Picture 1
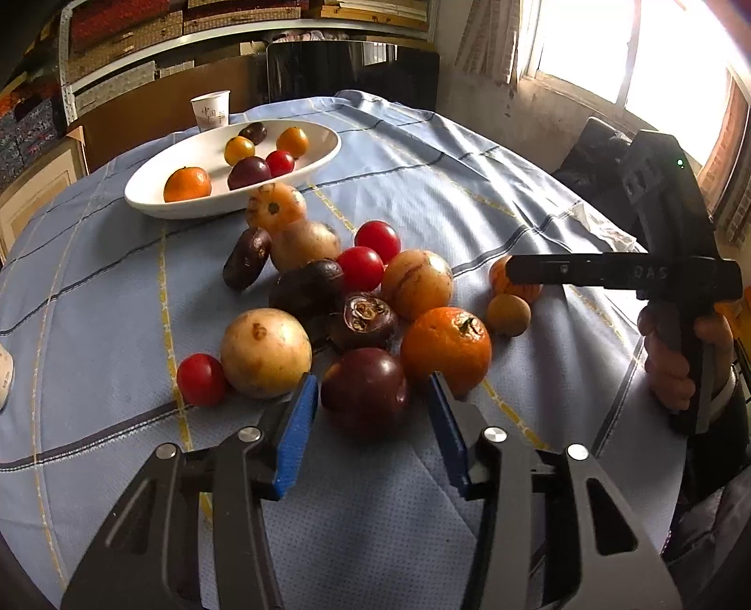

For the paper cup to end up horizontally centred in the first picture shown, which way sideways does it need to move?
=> right
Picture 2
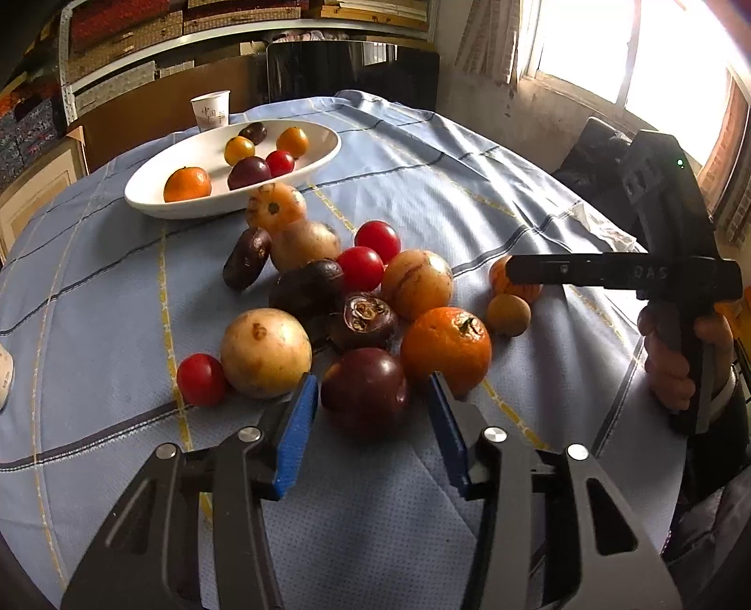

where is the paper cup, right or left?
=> left
